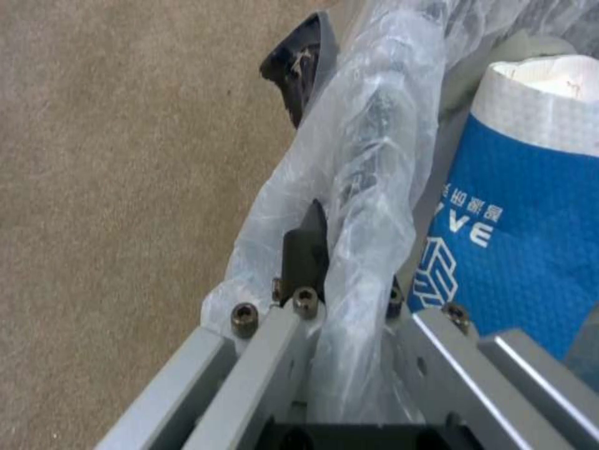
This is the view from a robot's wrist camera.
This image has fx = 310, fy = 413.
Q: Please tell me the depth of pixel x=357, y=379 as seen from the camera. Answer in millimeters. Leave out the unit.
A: 93
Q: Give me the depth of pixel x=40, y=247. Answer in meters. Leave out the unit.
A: 0.352
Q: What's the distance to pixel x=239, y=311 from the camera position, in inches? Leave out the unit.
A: 3.9
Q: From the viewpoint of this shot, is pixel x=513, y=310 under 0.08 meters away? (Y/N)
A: N
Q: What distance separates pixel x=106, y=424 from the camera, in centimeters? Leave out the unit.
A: 32.3
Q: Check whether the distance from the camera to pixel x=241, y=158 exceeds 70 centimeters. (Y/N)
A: N
